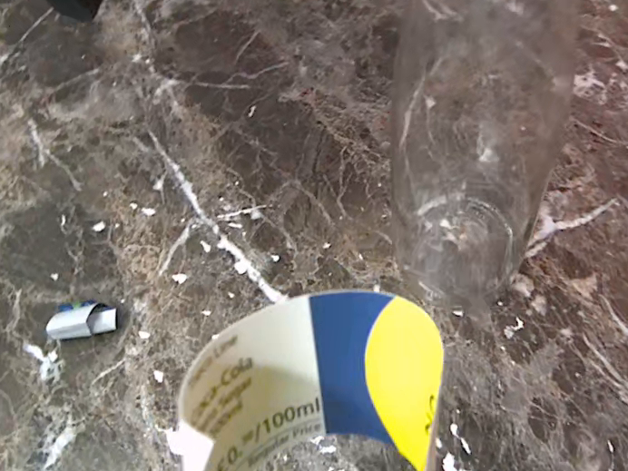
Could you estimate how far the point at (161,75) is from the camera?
47.3cm

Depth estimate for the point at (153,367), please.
35.6cm

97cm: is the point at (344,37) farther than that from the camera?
nope

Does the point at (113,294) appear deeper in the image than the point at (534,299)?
yep

